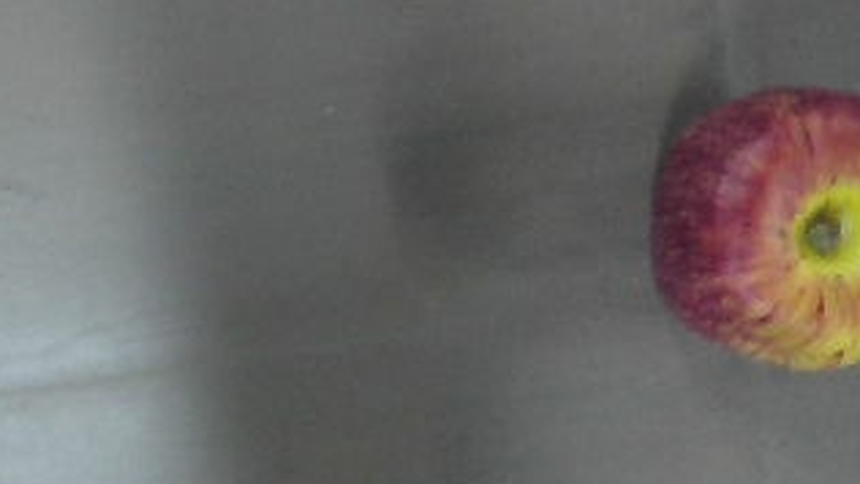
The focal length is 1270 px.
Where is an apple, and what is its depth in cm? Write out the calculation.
Position in the image: (801, 197)
Edges: (789, 365), (804, 91)
Size in the image = √((804 - 789)² + (365 - 91)²) = 274 px
Real size ≈ 6.7 cm
Distance from the camera = focal length × real size / size in the image = 1270 × 6.7 / 274 = 31.1 cm
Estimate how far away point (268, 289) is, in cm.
36.0
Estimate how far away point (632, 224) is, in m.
0.35
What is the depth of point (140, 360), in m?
0.37
